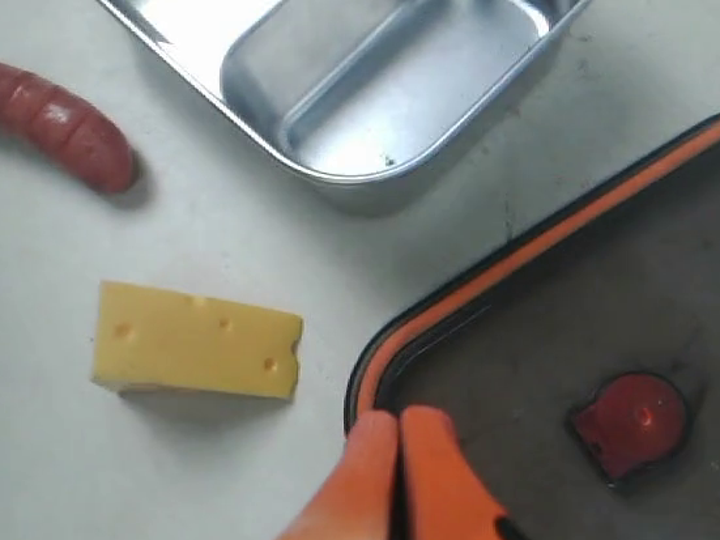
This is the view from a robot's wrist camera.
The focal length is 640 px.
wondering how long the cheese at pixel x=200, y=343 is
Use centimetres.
That's around 7.1 cm.

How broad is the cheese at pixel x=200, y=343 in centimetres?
Best guess: 3.3 cm.

